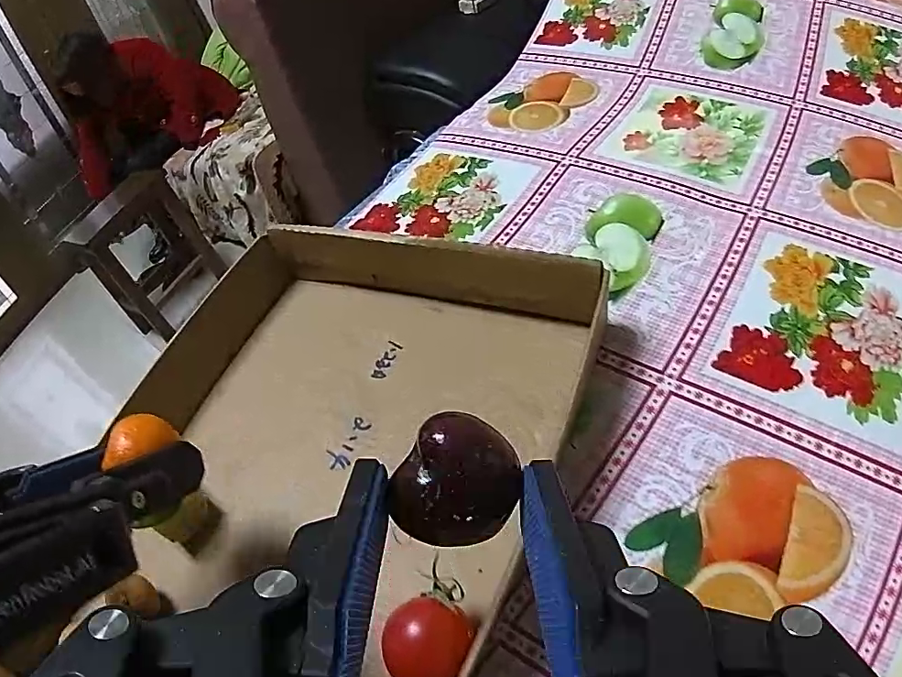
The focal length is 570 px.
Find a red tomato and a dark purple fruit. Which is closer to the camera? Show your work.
Red tomato: at (427, 637), depth ≈ 15.8 cm
Dark purple fruit: at (458, 484), depth ≈ 12.1 cm
Depths: 12.1 < 15.8
Answer: dark purple fruit
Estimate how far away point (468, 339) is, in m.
0.27
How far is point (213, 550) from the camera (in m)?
0.23
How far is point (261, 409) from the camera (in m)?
0.28
